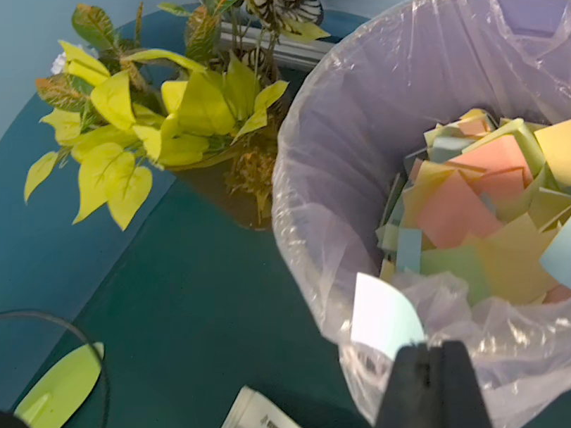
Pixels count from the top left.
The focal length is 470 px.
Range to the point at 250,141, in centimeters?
53.7 cm

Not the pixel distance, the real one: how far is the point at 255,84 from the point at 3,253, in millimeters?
351 mm

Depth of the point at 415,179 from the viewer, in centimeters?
38.8 cm

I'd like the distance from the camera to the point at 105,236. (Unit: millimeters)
742 mm

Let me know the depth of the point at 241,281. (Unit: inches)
25.6 in

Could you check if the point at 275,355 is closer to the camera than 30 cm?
no

